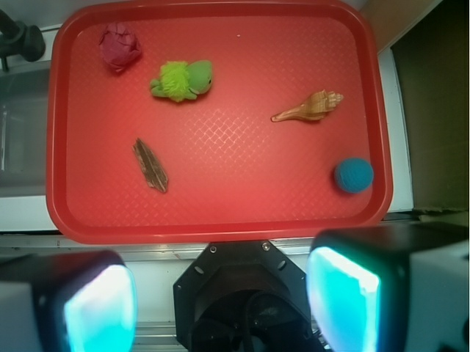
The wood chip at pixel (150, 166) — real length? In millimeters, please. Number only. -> 71
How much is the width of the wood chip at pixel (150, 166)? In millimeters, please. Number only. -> 24
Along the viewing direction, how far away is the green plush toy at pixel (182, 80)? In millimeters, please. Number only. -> 258
